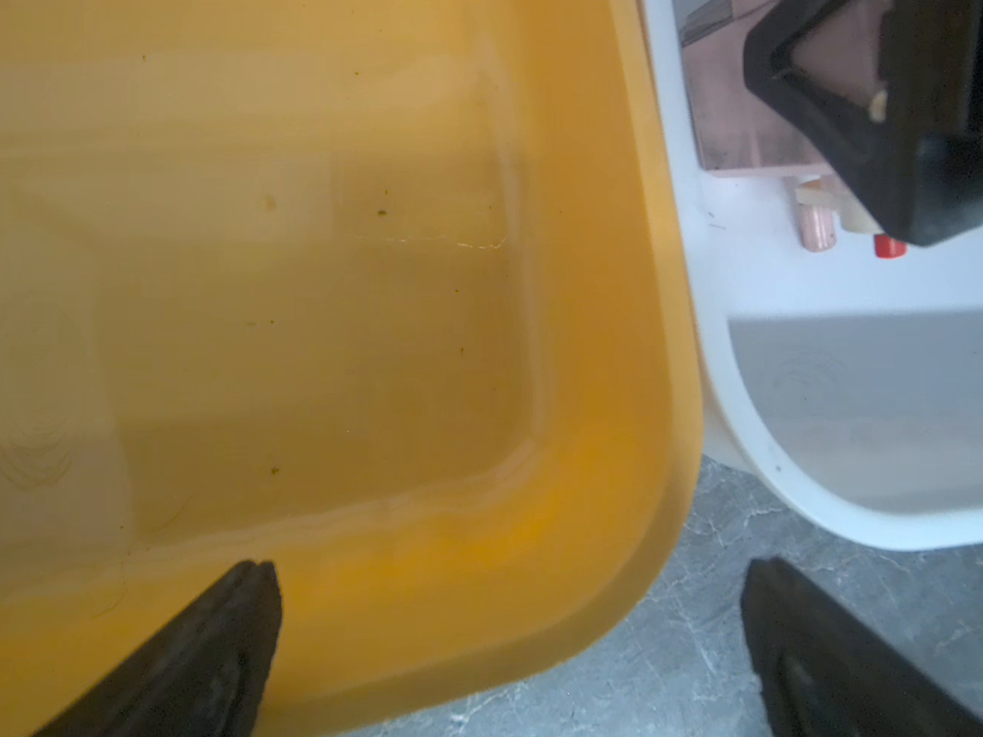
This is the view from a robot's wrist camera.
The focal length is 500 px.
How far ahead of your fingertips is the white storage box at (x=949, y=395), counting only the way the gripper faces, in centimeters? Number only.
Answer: 10.8
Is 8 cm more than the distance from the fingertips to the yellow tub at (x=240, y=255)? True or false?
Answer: false
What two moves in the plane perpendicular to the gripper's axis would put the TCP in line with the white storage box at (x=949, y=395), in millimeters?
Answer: 186 to the right; 42 down
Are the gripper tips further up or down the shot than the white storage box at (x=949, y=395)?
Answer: down
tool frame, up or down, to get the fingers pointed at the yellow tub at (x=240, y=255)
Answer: up
